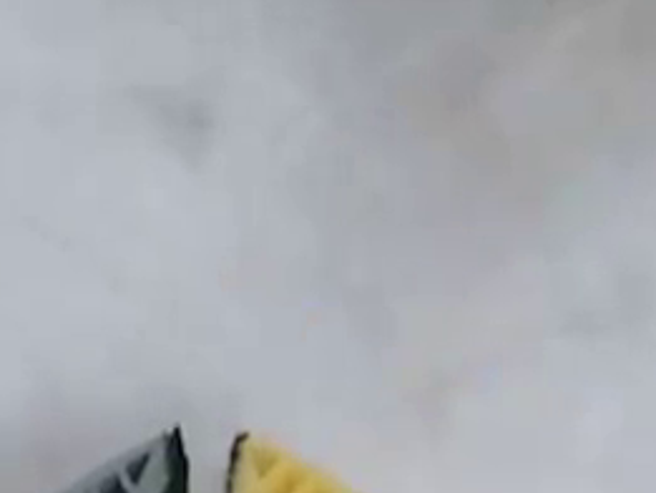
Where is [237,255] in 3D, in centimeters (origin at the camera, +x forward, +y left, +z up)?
(15.0, 1.2, -0.1)

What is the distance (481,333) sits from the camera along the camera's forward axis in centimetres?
14.7

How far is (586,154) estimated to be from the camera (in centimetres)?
14.9

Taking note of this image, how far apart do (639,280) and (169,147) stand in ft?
0.207

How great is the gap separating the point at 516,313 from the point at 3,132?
7.3 cm

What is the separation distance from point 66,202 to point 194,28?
2.9cm

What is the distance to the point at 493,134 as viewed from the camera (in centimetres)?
15.0

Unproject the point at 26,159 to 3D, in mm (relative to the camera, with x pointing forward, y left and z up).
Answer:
(153, 41, 12)

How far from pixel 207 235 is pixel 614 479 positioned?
6.0 cm

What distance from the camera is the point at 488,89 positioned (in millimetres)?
151

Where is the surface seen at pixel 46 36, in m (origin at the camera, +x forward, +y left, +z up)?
(0.154, 0.039, 0.029)

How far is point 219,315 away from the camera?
0.489ft

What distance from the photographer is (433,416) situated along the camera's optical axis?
5.74 inches

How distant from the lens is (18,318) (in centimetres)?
15.0

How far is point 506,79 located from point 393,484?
54 millimetres

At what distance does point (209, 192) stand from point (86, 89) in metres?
0.022

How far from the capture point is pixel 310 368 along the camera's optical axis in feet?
0.484

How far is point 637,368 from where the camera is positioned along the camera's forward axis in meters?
0.145
